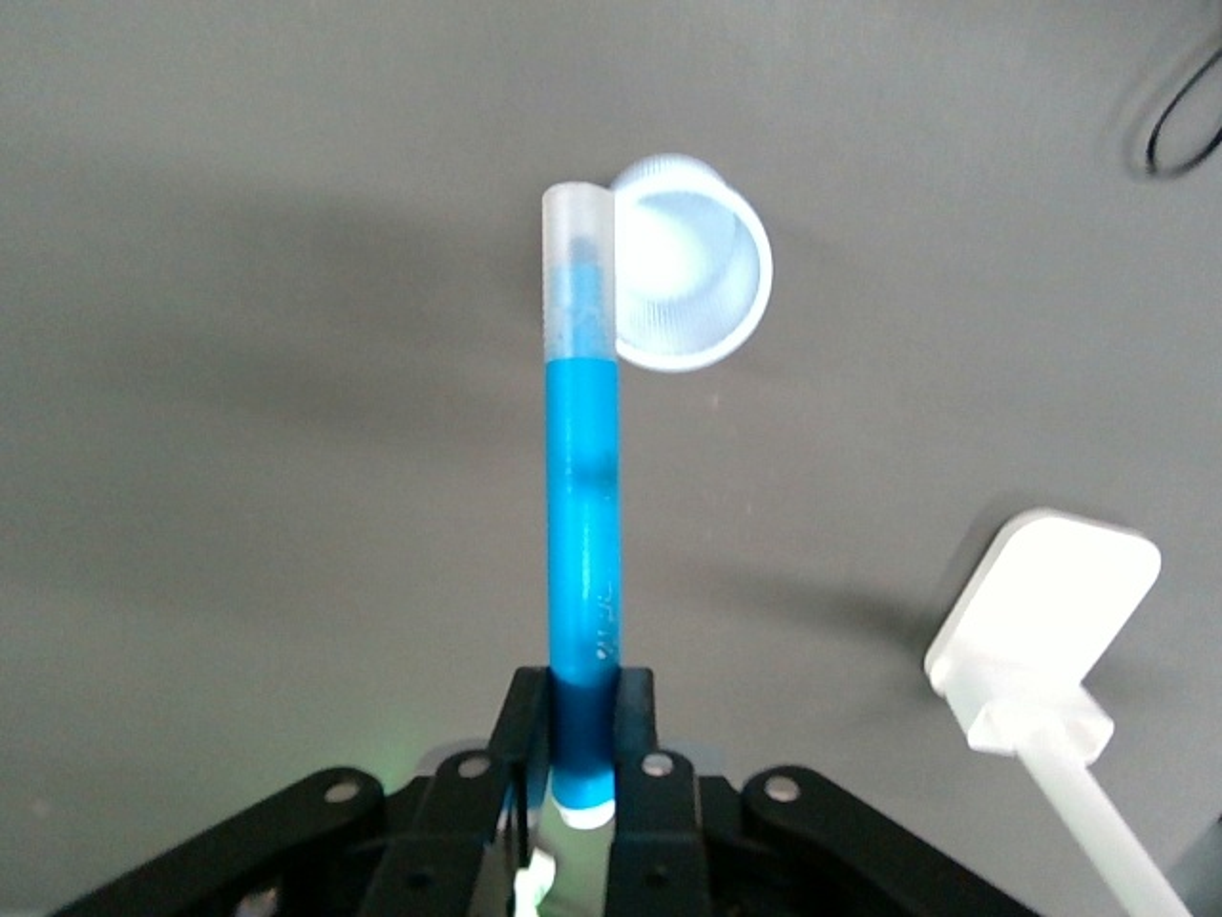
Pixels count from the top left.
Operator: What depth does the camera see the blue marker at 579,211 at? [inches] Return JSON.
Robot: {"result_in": 5.9}
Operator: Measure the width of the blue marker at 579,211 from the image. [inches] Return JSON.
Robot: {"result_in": 0.6}
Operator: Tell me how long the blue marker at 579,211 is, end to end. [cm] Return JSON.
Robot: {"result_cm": 13.3}
